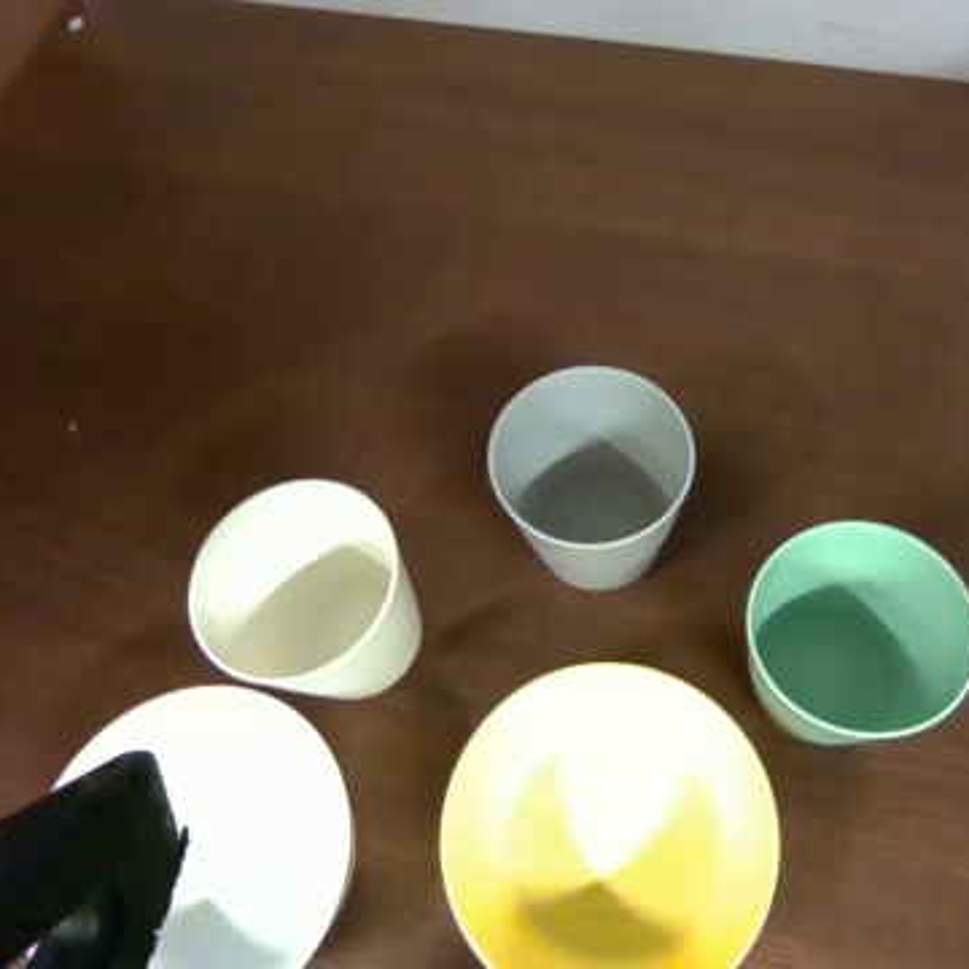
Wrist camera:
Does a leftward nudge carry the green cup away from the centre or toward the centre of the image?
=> toward the centre
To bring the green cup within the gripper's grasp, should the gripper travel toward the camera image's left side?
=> no
